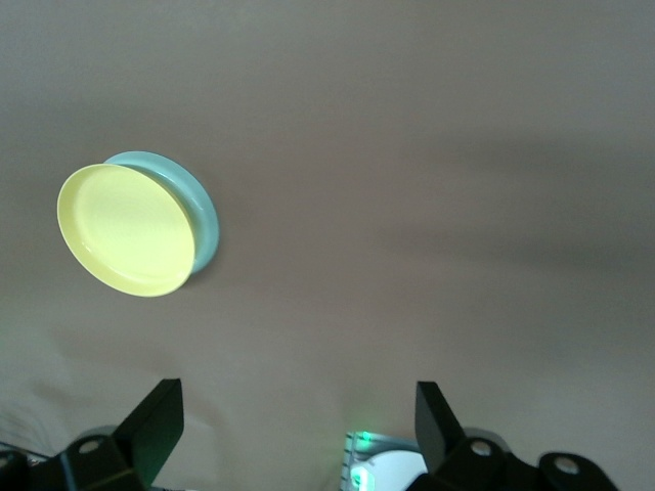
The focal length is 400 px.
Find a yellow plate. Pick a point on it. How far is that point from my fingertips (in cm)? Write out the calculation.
Where the fingertips would meet: pixel (304, 391), depth ≈ 16.4 cm
Yellow plate: pixel (124, 225), depth ≈ 52.9 cm
Forward = object depth - fingertip depth = 52.9 - 16.4 = 36.5 cm
Right of the fingertips ≈ -26.5 cm
Down from the fingertips ≈ -8.9 cm
Distance = sqrt(forward^2 + right^2 + down^2) = sqrt(36.5^2 + (-26.5)^2 + (-8.9)^2) = 46.0 cm
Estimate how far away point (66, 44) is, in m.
0.449
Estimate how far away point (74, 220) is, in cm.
53.2
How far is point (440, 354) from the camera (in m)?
0.563
